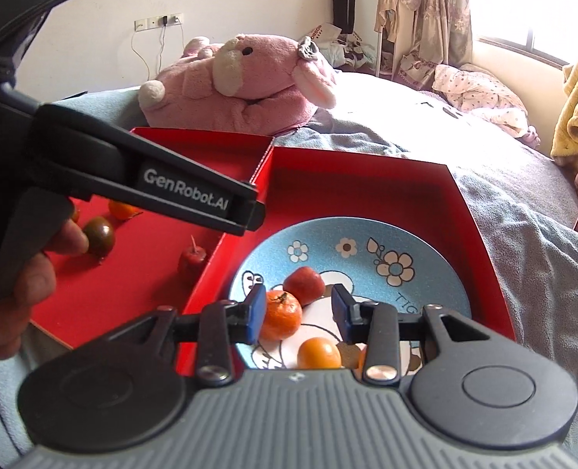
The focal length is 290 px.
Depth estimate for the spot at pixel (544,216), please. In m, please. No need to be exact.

Close to 0.28 meters.

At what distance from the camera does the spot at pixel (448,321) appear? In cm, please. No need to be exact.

Roughly 8 centimeters.

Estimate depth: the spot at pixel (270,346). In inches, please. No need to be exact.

The depth is 8 inches.

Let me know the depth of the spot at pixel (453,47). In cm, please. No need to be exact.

I'd estimate 151 centimeters.

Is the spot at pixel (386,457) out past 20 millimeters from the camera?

Yep

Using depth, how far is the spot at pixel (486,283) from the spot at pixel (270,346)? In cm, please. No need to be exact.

About 19 centimeters, straight-line.

